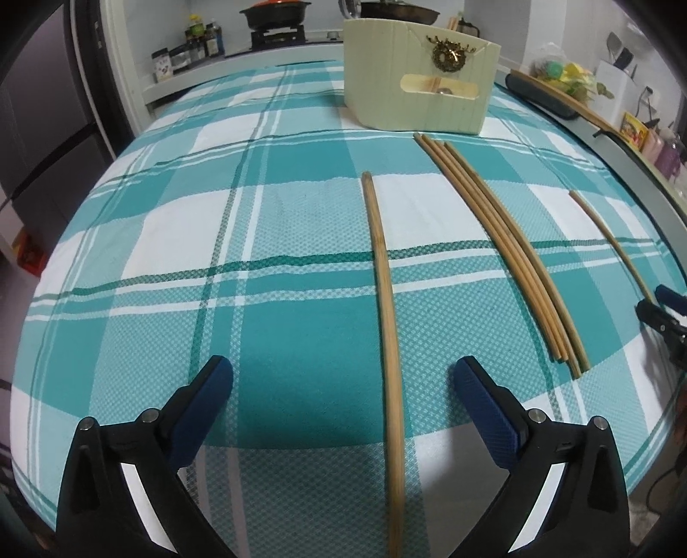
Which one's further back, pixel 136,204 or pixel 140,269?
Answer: pixel 136,204
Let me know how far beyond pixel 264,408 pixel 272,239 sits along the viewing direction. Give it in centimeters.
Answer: around 5.4 cm
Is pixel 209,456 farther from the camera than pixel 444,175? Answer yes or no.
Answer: no
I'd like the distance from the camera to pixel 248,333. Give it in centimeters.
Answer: around 12.0 cm
